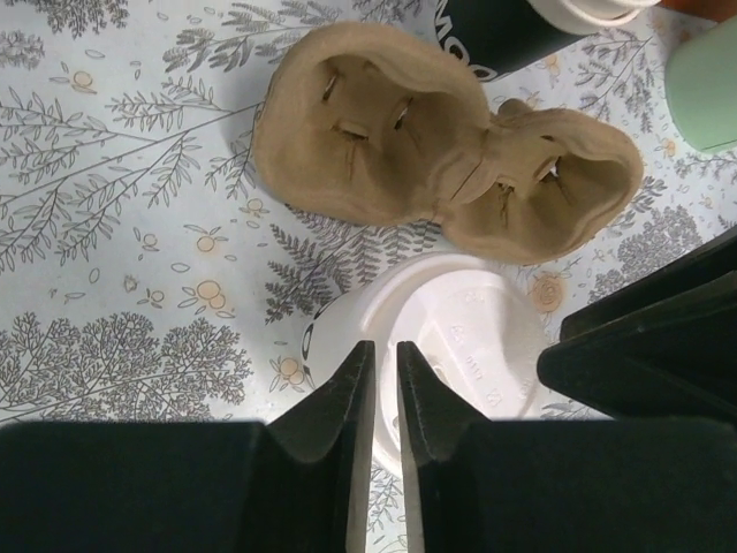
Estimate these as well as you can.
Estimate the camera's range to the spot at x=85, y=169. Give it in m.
Roughly 0.246 metres.
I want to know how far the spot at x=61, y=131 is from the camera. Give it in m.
0.243 metres from the camera.
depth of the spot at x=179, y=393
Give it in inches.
Depth: 10.1 inches.
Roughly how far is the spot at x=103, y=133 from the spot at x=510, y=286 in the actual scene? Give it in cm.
approx 20.9 centimetres
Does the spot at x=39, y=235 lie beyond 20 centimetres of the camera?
yes
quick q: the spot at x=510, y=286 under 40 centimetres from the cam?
yes
